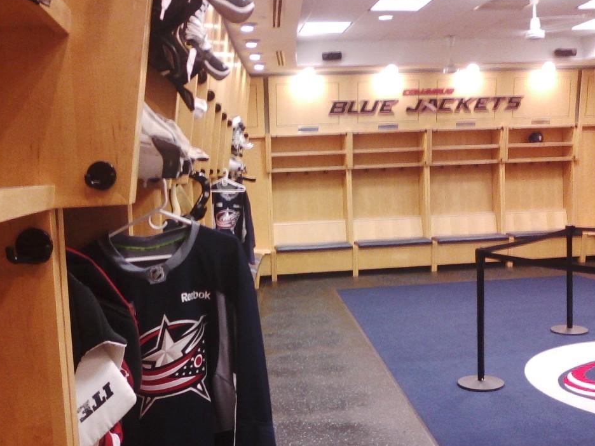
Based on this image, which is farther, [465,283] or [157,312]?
[465,283]

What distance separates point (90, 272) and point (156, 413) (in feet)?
1.49

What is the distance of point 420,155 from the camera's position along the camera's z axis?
25.8ft

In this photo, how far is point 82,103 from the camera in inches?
30.7

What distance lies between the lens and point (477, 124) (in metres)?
7.82

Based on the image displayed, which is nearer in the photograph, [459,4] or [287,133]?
[459,4]

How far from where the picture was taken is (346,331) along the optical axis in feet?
16.3

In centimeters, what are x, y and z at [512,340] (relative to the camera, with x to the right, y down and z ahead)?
(181, 99, 452)

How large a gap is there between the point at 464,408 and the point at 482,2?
4.12 meters

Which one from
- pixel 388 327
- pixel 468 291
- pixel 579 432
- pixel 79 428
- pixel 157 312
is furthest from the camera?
pixel 468 291

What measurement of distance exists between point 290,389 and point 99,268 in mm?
2861

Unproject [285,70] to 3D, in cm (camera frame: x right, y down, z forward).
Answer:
(-17, -205, 708)

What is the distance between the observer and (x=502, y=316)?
5269 millimetres

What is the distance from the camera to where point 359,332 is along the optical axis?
4931mm

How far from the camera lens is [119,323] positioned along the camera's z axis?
107cm

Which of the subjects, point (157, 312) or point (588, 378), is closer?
point (157, 312)

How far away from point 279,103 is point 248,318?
6362 millimetres

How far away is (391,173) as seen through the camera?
26.1 ft

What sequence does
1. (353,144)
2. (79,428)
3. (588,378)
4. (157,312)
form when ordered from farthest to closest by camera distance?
(353,144), (588,378), (157,312), (79,428)

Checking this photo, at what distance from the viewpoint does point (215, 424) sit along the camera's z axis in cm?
140

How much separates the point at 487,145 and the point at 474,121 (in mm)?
440

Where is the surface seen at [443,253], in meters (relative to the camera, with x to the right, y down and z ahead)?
(2.09, 0.43, 7.66)

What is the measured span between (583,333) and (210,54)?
169 inches
